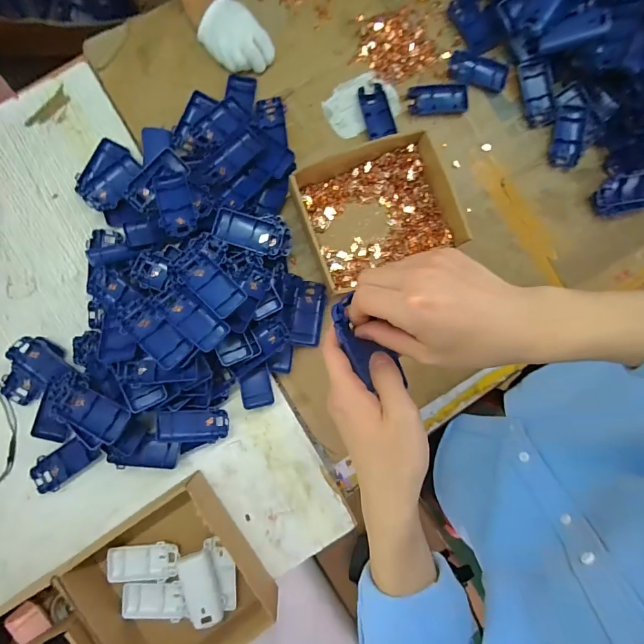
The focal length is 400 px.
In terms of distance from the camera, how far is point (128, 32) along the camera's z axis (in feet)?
1.998

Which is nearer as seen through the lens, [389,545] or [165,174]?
[389,545]

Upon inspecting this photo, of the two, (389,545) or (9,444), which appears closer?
(389,545)

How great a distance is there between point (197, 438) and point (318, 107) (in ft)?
1.723

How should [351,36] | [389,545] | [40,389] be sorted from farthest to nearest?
1. [351,36]
2. [40,389]
3. [389,545]

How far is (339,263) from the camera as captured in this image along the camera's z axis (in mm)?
614

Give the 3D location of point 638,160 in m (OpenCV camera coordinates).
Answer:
(0.488, -0.249, 0.622)

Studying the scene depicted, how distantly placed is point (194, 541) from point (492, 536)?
39.8 cm

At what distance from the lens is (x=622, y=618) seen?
0.823 ft

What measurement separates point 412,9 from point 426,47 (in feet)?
0.230

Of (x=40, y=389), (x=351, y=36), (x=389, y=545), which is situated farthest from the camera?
(x=351, y=36)

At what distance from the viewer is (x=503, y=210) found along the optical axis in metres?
0.630

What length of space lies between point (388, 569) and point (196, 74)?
0.694m

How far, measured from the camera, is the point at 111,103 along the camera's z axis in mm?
609

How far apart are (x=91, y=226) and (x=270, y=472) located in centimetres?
44.8

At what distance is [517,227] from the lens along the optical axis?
0.633 m

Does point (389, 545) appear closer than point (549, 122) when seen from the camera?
Yes

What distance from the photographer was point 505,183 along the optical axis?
625mm

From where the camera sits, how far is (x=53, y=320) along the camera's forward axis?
23.13 inches

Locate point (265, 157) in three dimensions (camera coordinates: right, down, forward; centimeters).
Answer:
(-8.2, -23.8, 58.6)

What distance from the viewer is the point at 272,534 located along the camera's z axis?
57.7 cm

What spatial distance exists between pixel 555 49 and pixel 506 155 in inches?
5.89

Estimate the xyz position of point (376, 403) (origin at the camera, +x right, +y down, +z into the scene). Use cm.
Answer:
(4.0, 6.0, 29.8)
